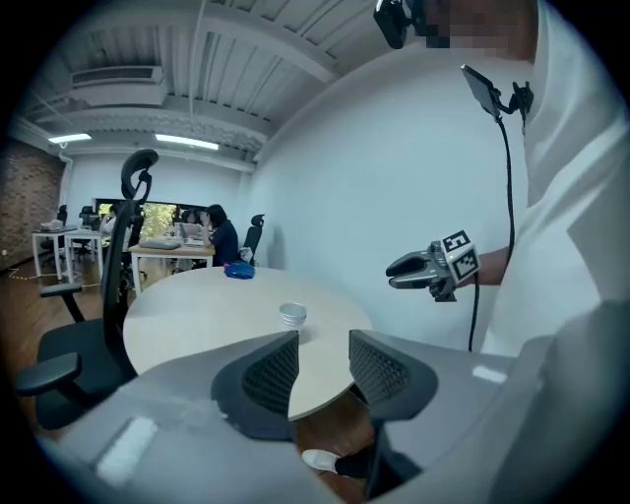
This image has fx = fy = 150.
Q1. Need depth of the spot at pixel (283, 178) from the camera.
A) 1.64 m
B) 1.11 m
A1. A

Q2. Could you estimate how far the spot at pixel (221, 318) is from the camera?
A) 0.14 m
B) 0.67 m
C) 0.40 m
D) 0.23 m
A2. C

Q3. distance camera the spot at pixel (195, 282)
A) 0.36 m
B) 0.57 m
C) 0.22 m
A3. B

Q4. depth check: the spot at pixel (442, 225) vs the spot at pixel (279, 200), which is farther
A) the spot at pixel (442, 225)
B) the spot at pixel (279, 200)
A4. B

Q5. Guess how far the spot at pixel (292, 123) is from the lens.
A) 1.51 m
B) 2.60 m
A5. A

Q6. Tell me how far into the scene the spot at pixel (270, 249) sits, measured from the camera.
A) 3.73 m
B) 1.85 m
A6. B

